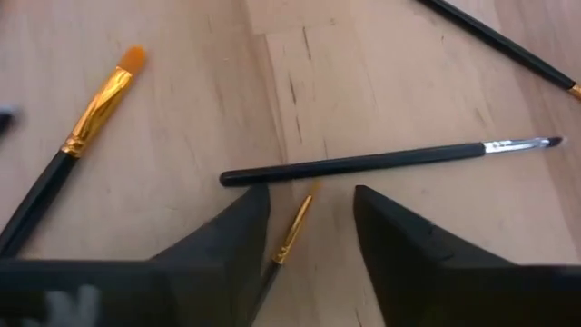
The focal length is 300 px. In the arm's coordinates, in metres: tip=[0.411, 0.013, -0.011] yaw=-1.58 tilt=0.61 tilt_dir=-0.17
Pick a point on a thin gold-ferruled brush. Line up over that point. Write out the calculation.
Thin gold-ferruled brush: at (292, 231)
Where the gripper would land: (316, 215)
Error right in the image: about -0.009 m
Error up in the image: about -0.005 m
Image right, in the arm's axes = (cos(yaw), sin(yaw)) = (cos(-1.58), sin(-1.58)) = (-0.009, -1.000)
Image up, in the arm's axes = (-sin(yaw), cos(yaw)) = (1.000, -0.009)
Move = error right * image right + error up * image up = -0.009 * (-0.009, -1.000) + (-0.005) * (1.000, -0.009) = (-0.005, 0.009) m
Goal = tip + move = (0.411, 0.013) + (-0.005, 0.009) = (0.406, 0.022) m
Distance to move = sqrt((-0.005)^2 + 0.009^2) = 0.010 m
Lined up before the move (within 0.02 m)? 0.010 < 0.02, so yes
